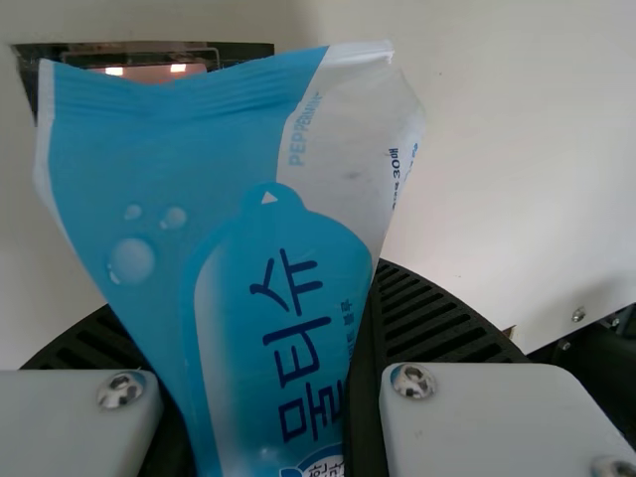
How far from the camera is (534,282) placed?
0.844ft

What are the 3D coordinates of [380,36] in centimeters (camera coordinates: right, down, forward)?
(2.2, -6.9, 13.5)

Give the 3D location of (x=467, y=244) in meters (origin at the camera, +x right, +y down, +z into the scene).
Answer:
(0.080, 0.007, 0.207)

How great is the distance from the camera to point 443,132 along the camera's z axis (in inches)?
6.55

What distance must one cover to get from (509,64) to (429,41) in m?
0.046

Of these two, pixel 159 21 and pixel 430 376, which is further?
pixel 159 21

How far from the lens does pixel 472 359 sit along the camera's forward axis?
0.080 meters

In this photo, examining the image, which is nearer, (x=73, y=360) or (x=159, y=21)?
(x=73, y=360)

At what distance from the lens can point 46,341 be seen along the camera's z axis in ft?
0.423

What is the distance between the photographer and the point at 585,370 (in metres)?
0.336

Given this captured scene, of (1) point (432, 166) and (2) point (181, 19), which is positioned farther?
(1) point (432, 166)

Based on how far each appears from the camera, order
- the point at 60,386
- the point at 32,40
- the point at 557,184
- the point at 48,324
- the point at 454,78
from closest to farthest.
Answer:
1. the point at 60,386
2. the point at 32,40
3. the point at 48,324
4. the point at 454,78
5. the point at 557,184

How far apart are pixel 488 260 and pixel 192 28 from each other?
19.0cm

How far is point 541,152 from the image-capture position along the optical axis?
20.2 cm

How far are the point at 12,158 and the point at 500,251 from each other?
0.740ft

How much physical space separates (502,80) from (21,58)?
17.3cm

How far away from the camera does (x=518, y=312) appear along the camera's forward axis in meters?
0.265

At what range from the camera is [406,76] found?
0.481 ft

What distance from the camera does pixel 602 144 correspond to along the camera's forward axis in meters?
0.224

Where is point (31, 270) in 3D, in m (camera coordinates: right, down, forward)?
(-0.088, 0.012, 0.118)

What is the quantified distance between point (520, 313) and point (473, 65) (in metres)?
0.183

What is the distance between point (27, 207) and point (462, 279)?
0.201 metres

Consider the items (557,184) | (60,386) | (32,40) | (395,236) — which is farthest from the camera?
(557,184)
